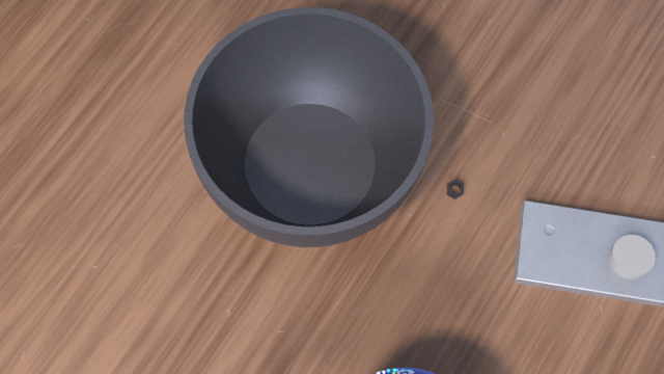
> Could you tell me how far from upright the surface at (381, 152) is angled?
Around 40°
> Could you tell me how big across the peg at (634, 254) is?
Around 2.4 cm
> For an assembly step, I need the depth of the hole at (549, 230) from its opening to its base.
Around 0.3 cm
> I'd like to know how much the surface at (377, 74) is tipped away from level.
Around 73°
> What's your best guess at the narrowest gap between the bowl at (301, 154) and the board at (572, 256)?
Around 7.1 cm
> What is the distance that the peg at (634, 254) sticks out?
Around 0.9 cm
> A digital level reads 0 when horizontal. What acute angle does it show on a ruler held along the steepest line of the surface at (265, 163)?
Around 0°
